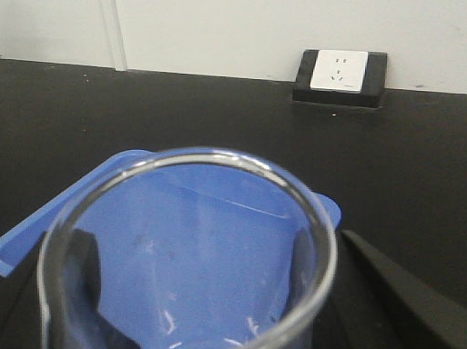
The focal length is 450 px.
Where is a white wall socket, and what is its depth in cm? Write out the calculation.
Location: (340, 68)
Edge pixels: (314, 68), (364, 72)
Size in the image = √((364 − 314)² + (72 − 68)²) = 50 px
True size ≈ 8.5 cm
Distance = focal length × true size ÷ size in the image = 450 × 8.5 ÷ 50 = 76.5 cm
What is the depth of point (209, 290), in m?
0.121
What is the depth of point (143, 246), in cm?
11.7
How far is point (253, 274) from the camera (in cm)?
11.5
